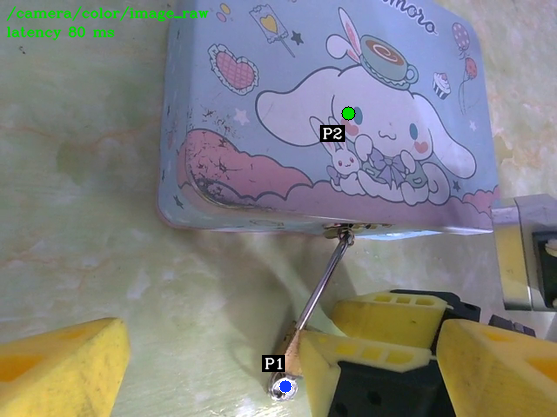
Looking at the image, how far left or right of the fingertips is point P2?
Right by 27 mm.
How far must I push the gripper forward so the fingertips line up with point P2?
Roughly 77 mm.
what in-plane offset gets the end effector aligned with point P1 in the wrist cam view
Right by 2 mm / down by 103 mm.
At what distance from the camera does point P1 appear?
Roughly 185 mm.
